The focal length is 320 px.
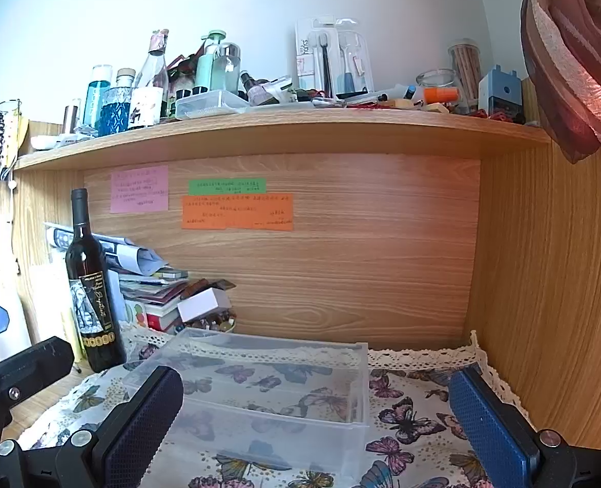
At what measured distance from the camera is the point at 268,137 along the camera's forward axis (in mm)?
367

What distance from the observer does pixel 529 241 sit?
0.307m

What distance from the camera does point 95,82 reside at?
419 mm

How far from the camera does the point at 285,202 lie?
52.3 centimetres

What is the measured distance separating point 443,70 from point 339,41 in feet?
0.576

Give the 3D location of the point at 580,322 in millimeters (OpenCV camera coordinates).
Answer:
(255, 62, 197)

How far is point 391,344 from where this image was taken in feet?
1.736

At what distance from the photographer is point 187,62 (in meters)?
0.441

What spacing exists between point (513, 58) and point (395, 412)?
53.0 centimetres

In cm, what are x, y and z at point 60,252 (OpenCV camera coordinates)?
(-44.4, -0.1, 46.2)

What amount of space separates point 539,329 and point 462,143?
0.241 metres

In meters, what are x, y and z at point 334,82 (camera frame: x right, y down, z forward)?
(0.050, -0.254, 0.447)

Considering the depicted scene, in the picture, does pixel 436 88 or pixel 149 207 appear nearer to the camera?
pixel 436 88

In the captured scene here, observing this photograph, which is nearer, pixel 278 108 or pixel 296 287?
pixel 278 108

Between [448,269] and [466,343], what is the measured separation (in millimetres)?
135

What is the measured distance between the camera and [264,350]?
40.6 cm

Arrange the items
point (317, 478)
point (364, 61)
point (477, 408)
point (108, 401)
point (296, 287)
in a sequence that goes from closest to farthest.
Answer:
point (477, 408) < point (317, 478) < point (108, 401) < point (364, 61) < point (296, 287)

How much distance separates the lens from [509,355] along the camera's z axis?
1.059 ft

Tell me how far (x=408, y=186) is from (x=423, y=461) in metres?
0.400

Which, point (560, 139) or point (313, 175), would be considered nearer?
point (560, 139)

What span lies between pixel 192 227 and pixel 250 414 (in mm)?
388

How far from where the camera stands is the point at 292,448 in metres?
0.244

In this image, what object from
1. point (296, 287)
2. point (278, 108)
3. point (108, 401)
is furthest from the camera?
point (296, 287)
